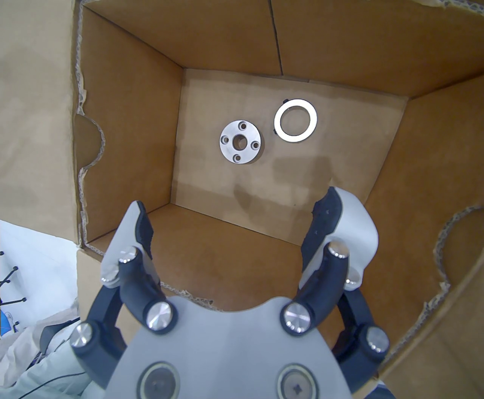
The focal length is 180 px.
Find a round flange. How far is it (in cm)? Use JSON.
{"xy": [239, 141], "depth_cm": 25.7}
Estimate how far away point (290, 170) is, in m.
0.24
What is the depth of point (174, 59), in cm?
23.4
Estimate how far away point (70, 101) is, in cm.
14.6
